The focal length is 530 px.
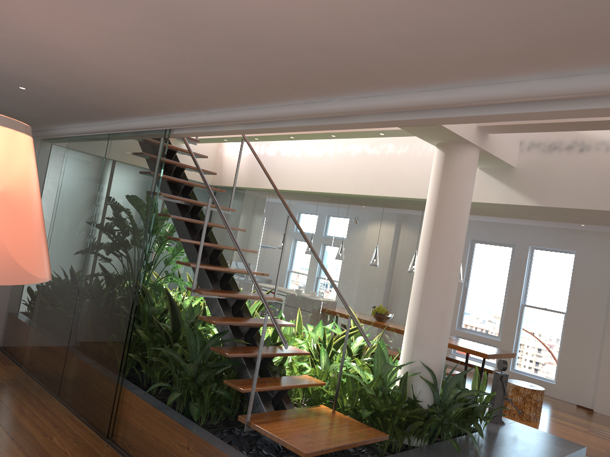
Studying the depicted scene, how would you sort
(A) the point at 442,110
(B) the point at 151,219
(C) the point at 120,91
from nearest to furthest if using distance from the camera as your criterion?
1. (A) the point at 442,110
2. (C) the point at 120,91
3. (B) the point at 151,219

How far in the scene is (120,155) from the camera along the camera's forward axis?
430 centimetres

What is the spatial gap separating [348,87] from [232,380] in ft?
6.60

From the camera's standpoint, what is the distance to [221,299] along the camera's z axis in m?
3.97

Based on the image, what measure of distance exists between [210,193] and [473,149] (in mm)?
1952

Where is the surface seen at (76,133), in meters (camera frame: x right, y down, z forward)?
(-2.08, -0.87, 4.81)

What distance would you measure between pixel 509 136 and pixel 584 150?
0.56 metres

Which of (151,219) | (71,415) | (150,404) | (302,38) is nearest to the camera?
(302,38)

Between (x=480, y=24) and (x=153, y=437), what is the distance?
3.15 metres

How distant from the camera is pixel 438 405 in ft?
12.9

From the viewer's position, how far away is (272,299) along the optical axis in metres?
4.13

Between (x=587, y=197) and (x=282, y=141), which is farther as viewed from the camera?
(x=282, y=141)

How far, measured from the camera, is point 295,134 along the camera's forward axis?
206 inches

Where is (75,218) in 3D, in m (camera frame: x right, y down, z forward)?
(-2.06, -0.09, 4.73)

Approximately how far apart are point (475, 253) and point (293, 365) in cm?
615

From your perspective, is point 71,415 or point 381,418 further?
point 71,415

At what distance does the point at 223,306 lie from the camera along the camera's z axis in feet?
12.9

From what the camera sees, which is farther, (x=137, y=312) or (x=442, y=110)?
(x=137, y=312)

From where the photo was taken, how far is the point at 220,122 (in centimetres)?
326

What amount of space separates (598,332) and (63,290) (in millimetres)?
7466

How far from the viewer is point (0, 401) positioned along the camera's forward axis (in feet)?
13.7

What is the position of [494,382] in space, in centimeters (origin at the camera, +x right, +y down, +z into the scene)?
(171, 139, 478)

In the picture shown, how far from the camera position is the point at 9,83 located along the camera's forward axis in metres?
3.52
